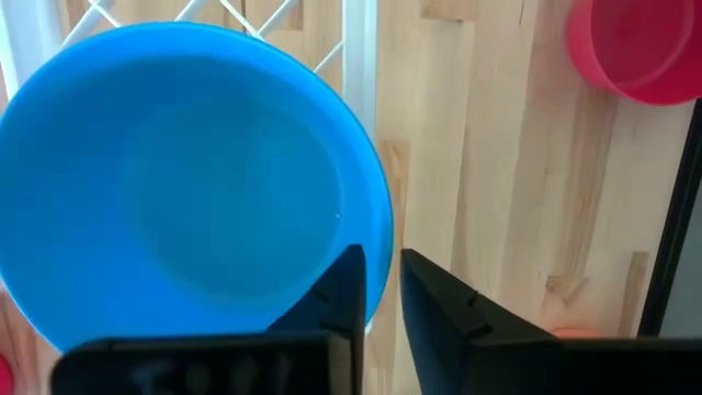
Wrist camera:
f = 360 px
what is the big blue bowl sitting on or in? a white rack or basket
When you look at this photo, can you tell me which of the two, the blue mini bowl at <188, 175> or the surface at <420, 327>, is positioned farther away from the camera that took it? the blue mini bowl at <188, 175>
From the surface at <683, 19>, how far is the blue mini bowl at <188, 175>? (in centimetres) 36.5 cm
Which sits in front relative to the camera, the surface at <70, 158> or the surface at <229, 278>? the surface at <70, 158>
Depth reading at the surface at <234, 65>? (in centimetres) 9.9 cm
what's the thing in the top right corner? a pinkish-red cup or bowl
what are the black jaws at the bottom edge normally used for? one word gripping
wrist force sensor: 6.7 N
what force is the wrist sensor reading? 6.7 N
